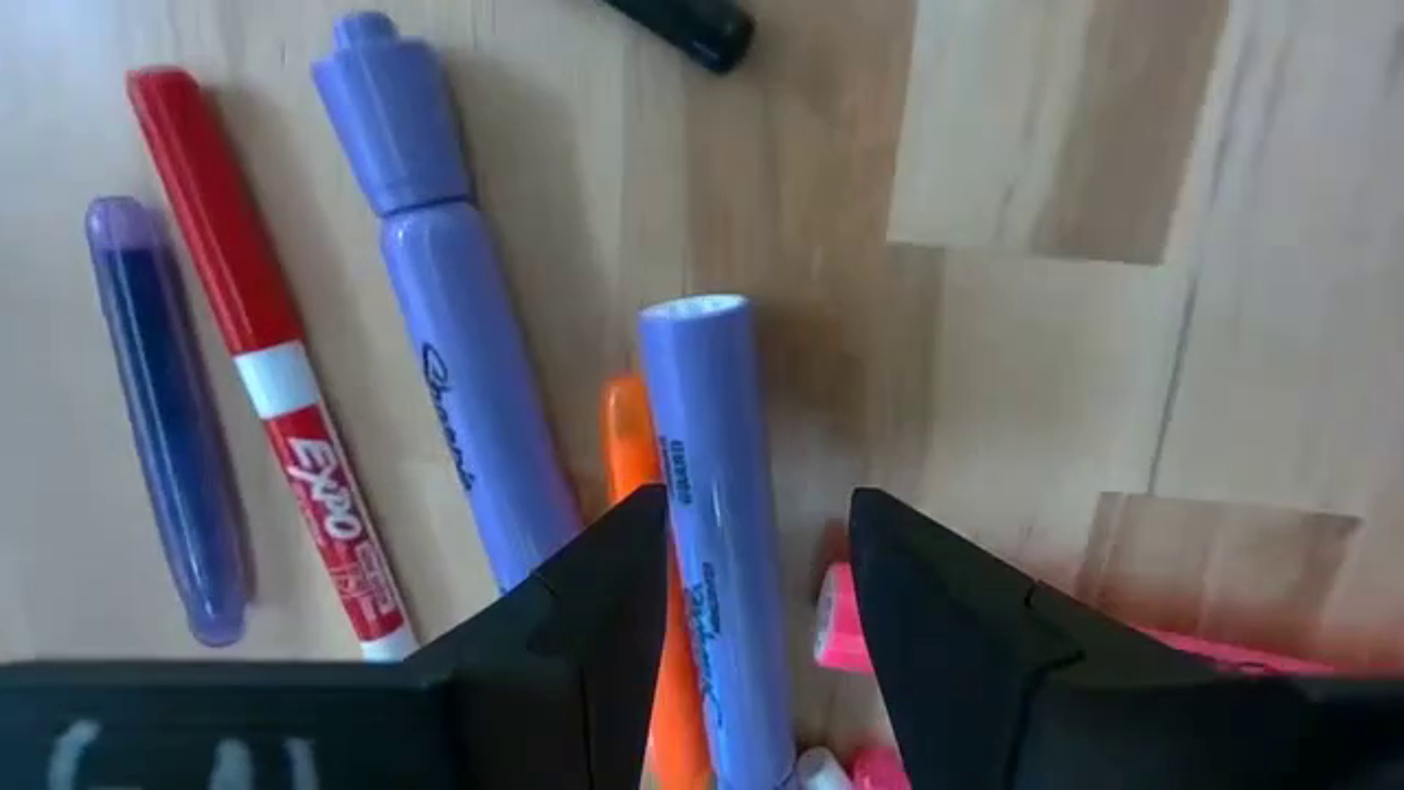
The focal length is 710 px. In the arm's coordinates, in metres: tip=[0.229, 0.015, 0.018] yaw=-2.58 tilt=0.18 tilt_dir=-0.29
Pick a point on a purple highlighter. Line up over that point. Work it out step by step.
Purple highlighter: pixel (725, 525)
Spot straight below the gripper: (774, 510)
Gap right in the picture ≈ -0.008 m
Gap up in the picture ≈ -0.002 m
Picture right, in the arm's axes = (cos(yaw), sin(yaw)) = (cos(-2.58), sin(-2.58)) = (-0.846, -0.533)
Picture up, in the arm's axes = (-sin(yaw), cos(yaw)) = (0.533, -0.846)
Move = gap right × picture right + gap up × picture up = -0.008 × (-0.846, -0.533) + (-0.002) × (0.533, -0.846) = (0.006, 0.006) m
Goal = tip + move = (0.229, 0.015) + (0.006, 0.006) = (0.235, 0.021) m
Distance to move = √(0.006² + 0.006²) = 0.008 m
Lined up before the move (within 0.02 m)? 0.008 < 0.02, so yes
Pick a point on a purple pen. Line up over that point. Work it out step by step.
Purple pen: pixel (159, 418)
Spot straight below the gripper: (774, 510)
Gap right in the picture ≈ -0.114 m
Gap up in the picture ≈ 0.013 m
Picture right, in the arm's axes = (cos(yaw), sin(yaw)) = (cos(-2.58), sin(-2.58)) = (-0.846, -0.533)
Picture up, in the arm's axes = (-sin(yaw), cos(yaw)) = (0.533, -0.846)
Move = gap right × picture right + gap up × picture up = -0.114 × (-0.846, -0.533) + 0.013 × (0.533, -0.846) = (0.103, 0.050) m
Goal = tip + move = (0.229, 0.015) + (0.103, 0.050) = (0.332, 0.065) m
Distance to move = √(0.103² + 0.050²) = 0.114 m
Lined up before the move (within 0.02 m)? 0.114 ≥ 0.02, so no
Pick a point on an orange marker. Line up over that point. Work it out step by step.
Orange marker: pixel (630, 439)
Spot straight below the gripper: (774, 510)
Gap right in the picture ≈ -0.026 m
Gap up in the picture ≈ 0.009 m
Picture right, in the arm's axes = (cos(yaw), sin(yaw)) = (cos(-2.58), sin(-2.58)) = (-0.846, -0.533)
Picture up, in the arm's axes = (-sin(yaw), cos(yaw)) = (0.533, -0.846)
Move = gap right × picture right + gap up × picture up = -0.026 × (-0.846, -0.533) + 0.009 × (0.533, -0.846) = (0.027, 0.006) m
Goal = tip + move = (0.229, 0.015) + (0.027, 0.006) = (0.256, 0.021) m
Distance to move = √(0.027² + 0.006²) = 0.028 m
Lined up before the move (within 0.02 m)? 0.028 ≥ 0.02, so no
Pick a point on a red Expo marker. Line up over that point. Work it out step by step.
Red Expo marker: pixel (264, 387)
Spot straight below the gripper: (774, 510)
Gap right in the picture ≈ -0.091 m
Gap up in the picture ≈ 0.018 m
Picture right, in the arm's axes = (cos(yaw), sin(yaw)) = (cos(-2.58), sin(-2.58)) = (-0.846, -0.533)
Picture up, in the arm's axes = (-sin(yaw), cos(yaw)) = (0.533, -0.846)
Move = gap right × picture right + gap up × picture up = -0.091 × (-0.846, -0.533) + 0.018 × (0.533, -0.846) = (0.087, 0.033) m
Goal = tip + move = (0.229, 0.015) + (0.087, 0.033) = (0.316, 0.048) m
Distance to move = √(0.087² + 0.033²) = 0.093 m
Lined up before the move (within 0.02 m)? 0.093 ≥ 0.02, so no
